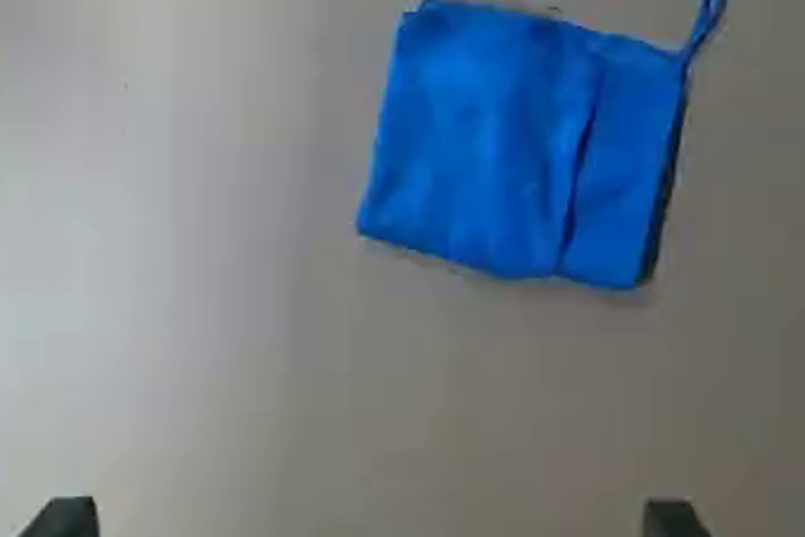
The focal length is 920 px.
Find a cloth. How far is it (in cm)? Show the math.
Location: (528, 129)
Endpoints: (388, 83), (676, 145)
Size in pixels = sqrt((676 - 388)**2 + (145 - 83)**2) = 295 px
True size ~ 17.0 cm
Distance = focal length * true size / size in pixels = 920 * 17.0 / 295 = 53.0 cm
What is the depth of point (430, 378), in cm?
55.8
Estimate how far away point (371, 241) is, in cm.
55.2
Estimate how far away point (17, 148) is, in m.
0.557
